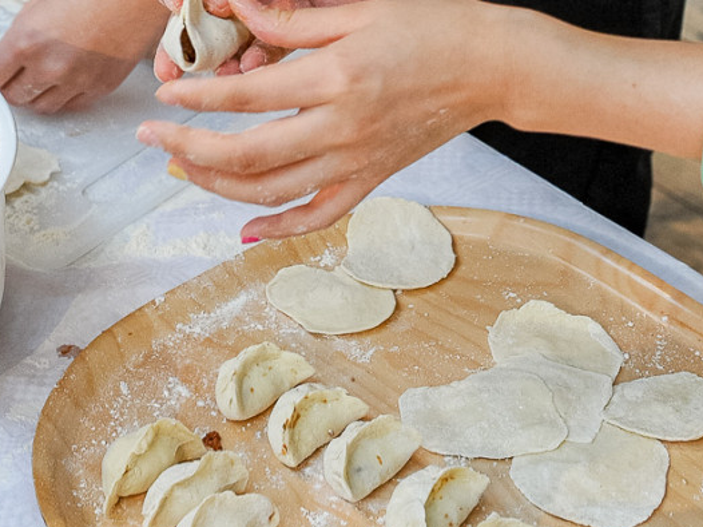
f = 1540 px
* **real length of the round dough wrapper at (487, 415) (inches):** 3.4
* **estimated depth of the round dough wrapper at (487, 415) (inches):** 32.0
